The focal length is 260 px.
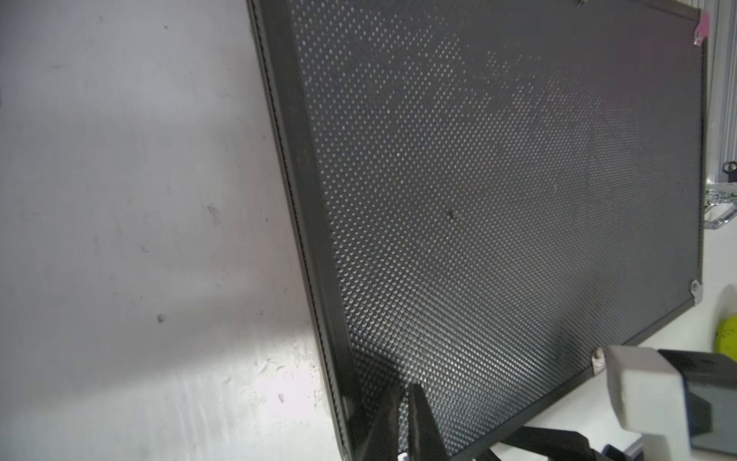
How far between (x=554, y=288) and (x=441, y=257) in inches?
3.08

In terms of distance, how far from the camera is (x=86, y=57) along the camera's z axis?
0.102 m

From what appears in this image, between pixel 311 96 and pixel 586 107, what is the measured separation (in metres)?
0.156

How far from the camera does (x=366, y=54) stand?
0.319 feet

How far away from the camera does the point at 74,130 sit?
102 millimetres

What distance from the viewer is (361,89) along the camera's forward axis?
99mm

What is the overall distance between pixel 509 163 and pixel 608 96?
0.091 meters

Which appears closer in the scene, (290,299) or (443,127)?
(443,127)

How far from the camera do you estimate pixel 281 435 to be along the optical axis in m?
0.142

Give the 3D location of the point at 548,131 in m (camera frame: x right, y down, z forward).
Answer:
(0.092, -0.052, 0.138)

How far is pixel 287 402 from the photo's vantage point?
142 millimetres

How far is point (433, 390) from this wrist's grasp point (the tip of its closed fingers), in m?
0.049

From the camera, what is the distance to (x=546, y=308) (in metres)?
0.144

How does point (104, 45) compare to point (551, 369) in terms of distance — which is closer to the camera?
point (104, 45)

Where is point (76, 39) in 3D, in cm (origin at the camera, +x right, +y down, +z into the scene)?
(-11.7, -7.1, 10.1)

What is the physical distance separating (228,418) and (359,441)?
6.9 centimetres

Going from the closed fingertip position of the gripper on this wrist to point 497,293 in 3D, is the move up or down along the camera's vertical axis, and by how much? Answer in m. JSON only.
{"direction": "up", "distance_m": 0.023}

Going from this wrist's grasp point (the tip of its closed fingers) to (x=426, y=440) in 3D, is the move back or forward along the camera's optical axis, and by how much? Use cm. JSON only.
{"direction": "back", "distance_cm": 3.0}

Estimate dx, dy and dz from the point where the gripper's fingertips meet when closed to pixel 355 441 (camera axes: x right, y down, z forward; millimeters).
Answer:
(-10, 35, 18)

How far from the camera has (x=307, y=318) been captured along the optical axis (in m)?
0.143

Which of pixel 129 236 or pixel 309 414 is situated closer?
pixel 129 236

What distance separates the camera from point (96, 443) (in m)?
0.110

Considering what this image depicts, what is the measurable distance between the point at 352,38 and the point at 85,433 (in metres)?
0.186

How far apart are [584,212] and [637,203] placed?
0.055m

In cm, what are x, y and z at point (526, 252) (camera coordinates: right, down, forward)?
(7.9, 0.9, 13.6)
